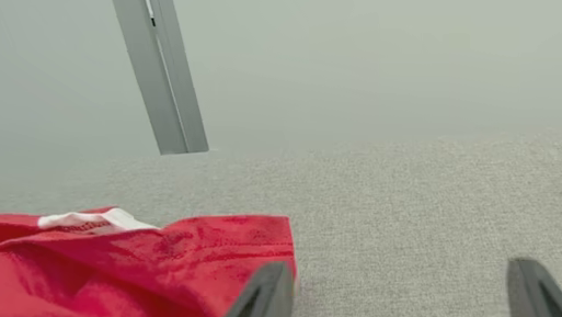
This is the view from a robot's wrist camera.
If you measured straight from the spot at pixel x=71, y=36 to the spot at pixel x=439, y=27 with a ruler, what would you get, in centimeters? Straight line: 48.1 cm.
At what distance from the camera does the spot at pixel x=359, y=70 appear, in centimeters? The spot at pixel x=359, y=70 sits about 75.2 cm away.
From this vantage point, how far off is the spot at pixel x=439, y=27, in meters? I'd estimate 0.714 m.
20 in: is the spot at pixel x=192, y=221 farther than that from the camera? No.
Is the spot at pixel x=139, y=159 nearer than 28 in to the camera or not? Yes.
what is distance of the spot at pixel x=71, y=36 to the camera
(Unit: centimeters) 78.5 cm or so.
